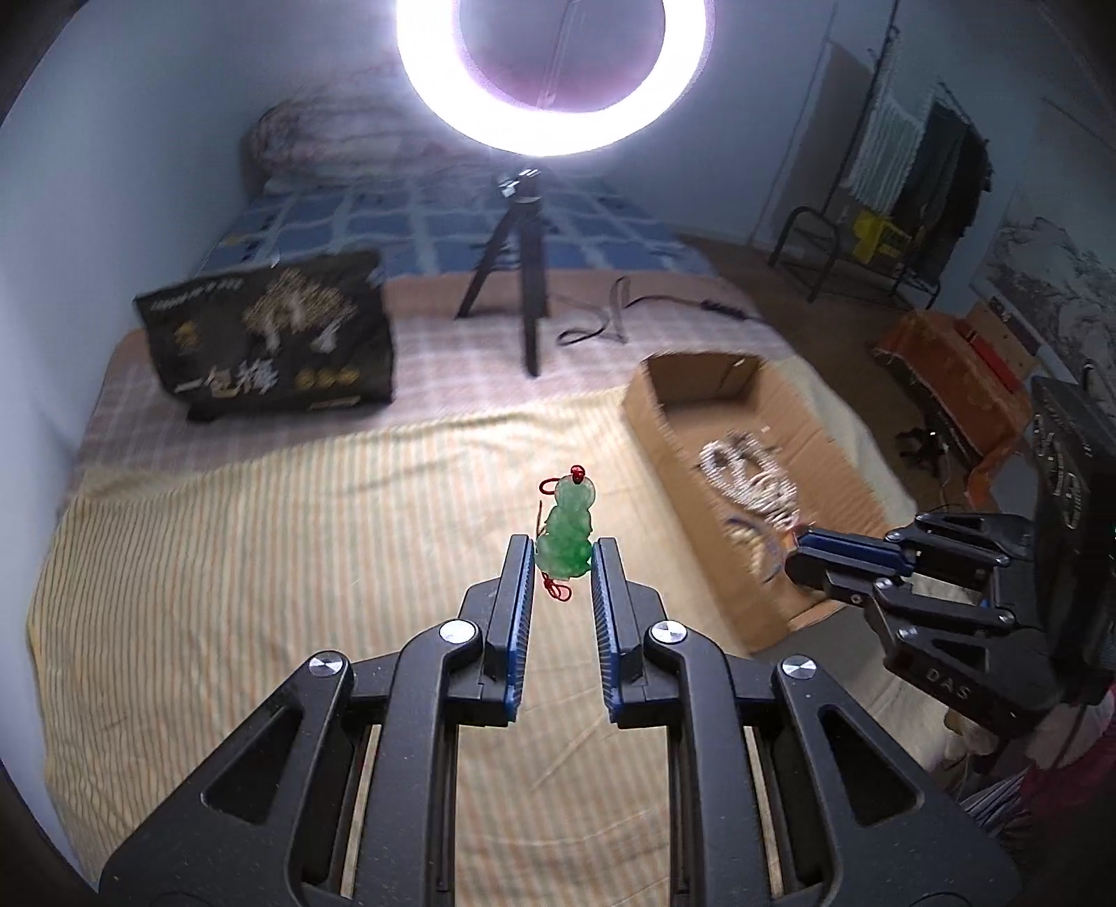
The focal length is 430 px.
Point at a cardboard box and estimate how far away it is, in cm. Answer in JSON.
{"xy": [683, 401], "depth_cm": 42.7}
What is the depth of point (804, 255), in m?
2.030
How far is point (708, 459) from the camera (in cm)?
36.9
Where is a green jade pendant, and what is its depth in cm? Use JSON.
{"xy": [563, 549], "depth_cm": 12.1}
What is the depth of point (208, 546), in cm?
23.7
